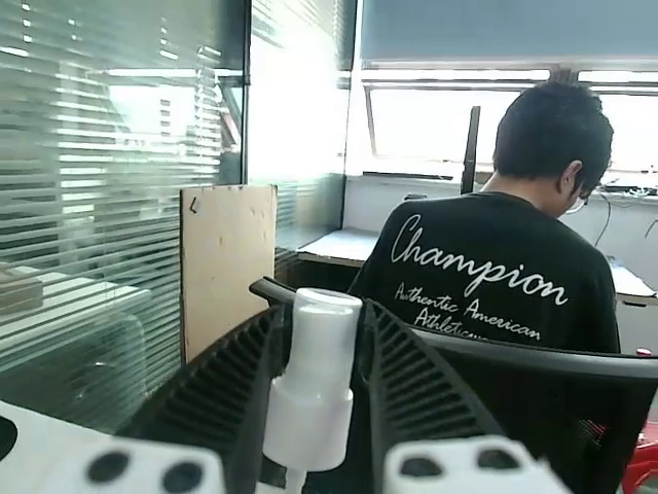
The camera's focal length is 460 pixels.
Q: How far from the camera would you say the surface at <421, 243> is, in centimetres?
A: approx. 75.9 centimetres
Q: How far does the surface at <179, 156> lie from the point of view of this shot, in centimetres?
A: approx. 112.3 centimetres
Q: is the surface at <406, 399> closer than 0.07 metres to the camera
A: no
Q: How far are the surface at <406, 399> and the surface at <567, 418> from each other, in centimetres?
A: approx. 51.4 centimetres
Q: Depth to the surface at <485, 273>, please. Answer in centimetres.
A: approx. 69.3 centimetres
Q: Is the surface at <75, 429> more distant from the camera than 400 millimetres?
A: yes
